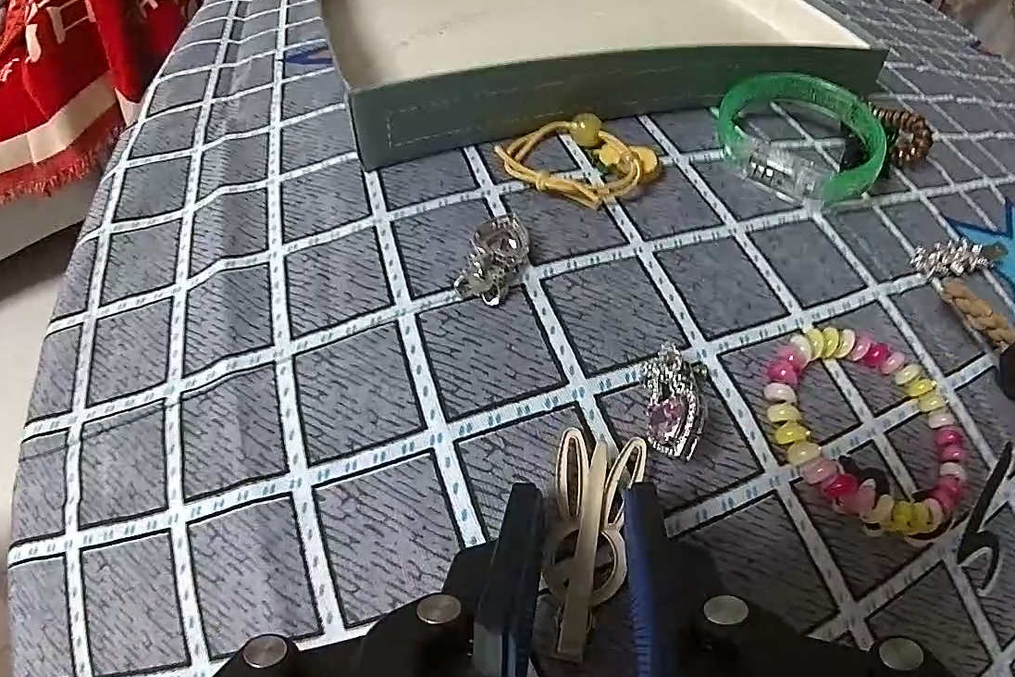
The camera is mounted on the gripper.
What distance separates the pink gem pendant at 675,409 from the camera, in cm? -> Approx. 14.9 cm
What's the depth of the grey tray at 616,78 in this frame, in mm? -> Approx. 210 mm
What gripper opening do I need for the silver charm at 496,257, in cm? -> Approx. 1.8 cm
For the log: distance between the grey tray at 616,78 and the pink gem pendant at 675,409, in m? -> Approx. 0.139 m
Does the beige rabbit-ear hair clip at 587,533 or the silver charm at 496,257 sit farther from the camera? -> The silver charm
